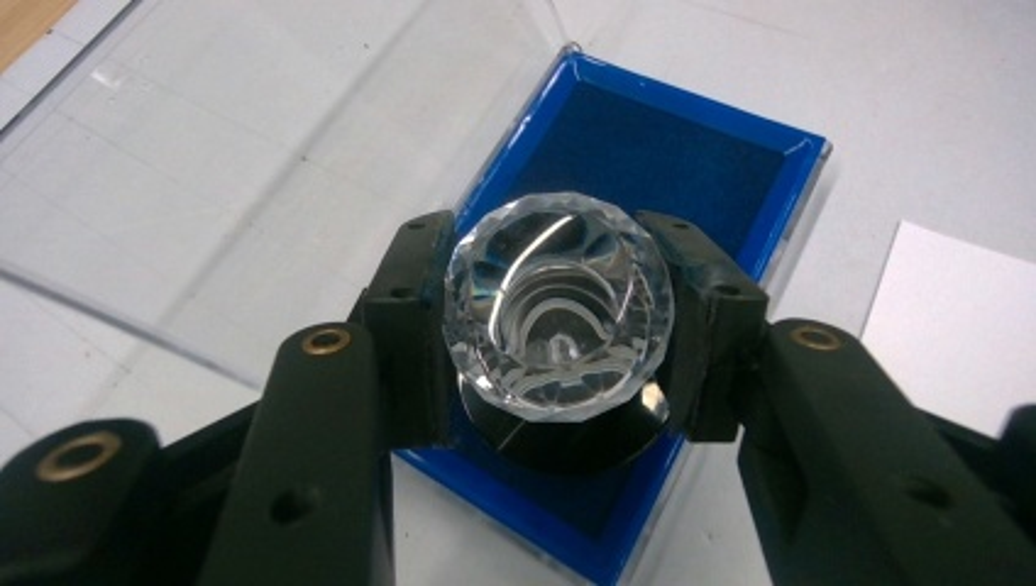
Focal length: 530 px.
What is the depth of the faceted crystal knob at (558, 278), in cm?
9.8
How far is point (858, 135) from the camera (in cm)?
16.4
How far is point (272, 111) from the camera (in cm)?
19.9
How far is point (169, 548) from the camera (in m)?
0.06
